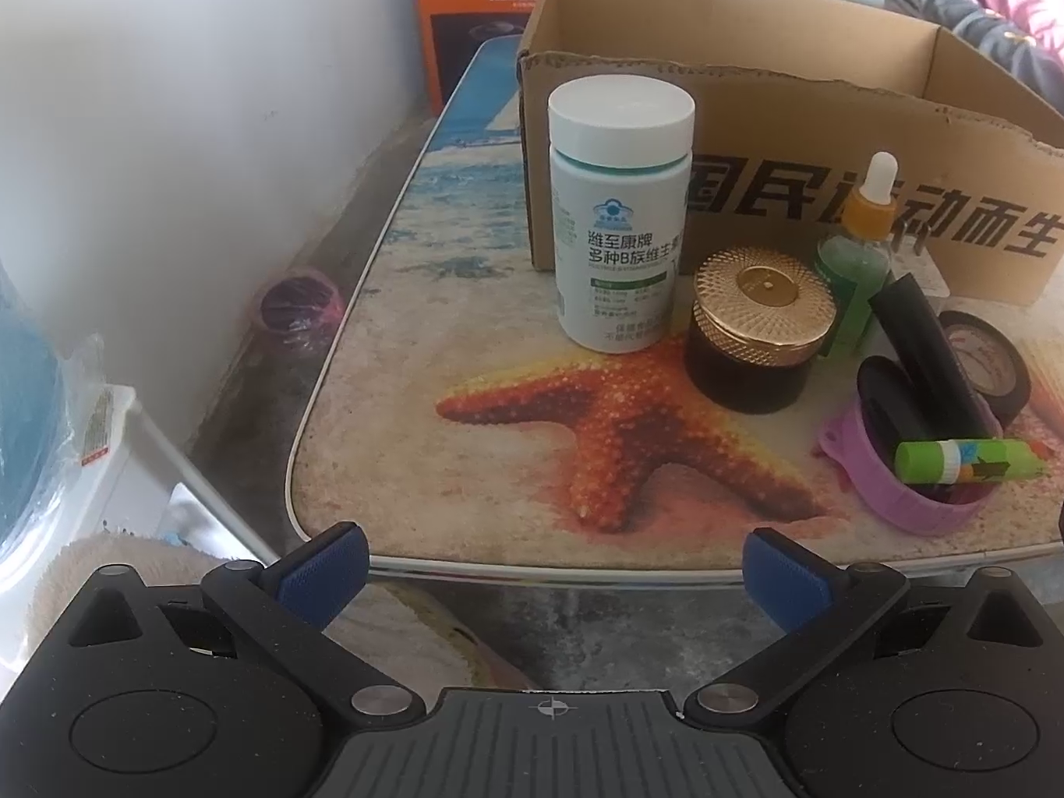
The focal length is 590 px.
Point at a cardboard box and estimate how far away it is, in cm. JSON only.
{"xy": [802, 86], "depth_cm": 19.1}
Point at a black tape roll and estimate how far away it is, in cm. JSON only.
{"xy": [997, 370], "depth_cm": 21.8}
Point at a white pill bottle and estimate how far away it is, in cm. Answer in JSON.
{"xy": [620, 131], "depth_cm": 16.9}
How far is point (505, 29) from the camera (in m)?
1.19
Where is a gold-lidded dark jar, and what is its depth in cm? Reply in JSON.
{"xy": [763, 314], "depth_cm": 20.0}
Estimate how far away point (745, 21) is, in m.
0.34
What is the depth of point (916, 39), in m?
0.32
